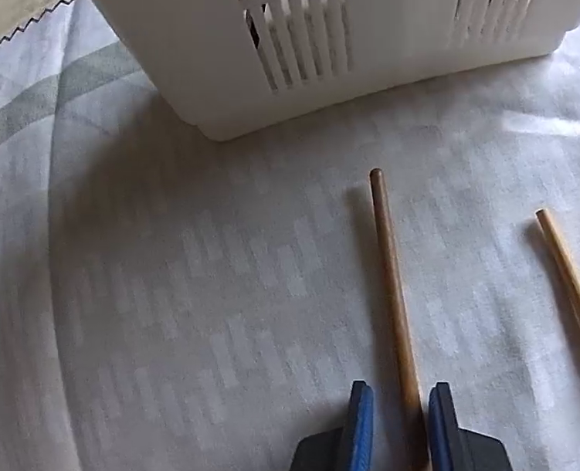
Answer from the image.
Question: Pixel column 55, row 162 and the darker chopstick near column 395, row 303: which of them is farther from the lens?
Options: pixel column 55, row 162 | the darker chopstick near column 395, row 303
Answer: pixel column 55, row 162

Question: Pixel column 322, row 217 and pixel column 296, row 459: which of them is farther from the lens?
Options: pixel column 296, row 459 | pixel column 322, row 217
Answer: pixel column 322, row 217

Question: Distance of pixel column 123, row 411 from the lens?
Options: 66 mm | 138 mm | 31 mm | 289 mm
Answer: 138 mm

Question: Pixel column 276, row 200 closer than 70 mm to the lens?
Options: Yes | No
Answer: No

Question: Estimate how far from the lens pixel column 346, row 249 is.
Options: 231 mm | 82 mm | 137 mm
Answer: 137 mm

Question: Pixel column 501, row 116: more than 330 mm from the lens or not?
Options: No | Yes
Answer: No

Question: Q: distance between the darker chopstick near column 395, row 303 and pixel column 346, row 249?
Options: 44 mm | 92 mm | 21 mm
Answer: 21 mm

